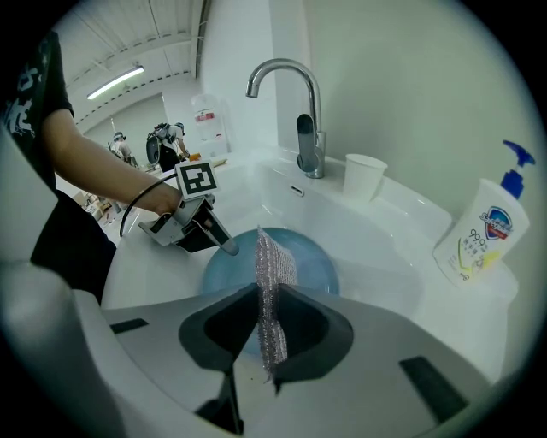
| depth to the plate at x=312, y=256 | 267 mm. |
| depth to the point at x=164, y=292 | 206 mm. |
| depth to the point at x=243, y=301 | 80 mm. |
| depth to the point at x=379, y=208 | 193 mm. |
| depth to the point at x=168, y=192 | 186 mm. |
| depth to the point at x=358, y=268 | 199 mm. |
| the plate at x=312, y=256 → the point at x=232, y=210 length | 313 mm. |
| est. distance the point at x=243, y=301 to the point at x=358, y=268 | 216 mm. |
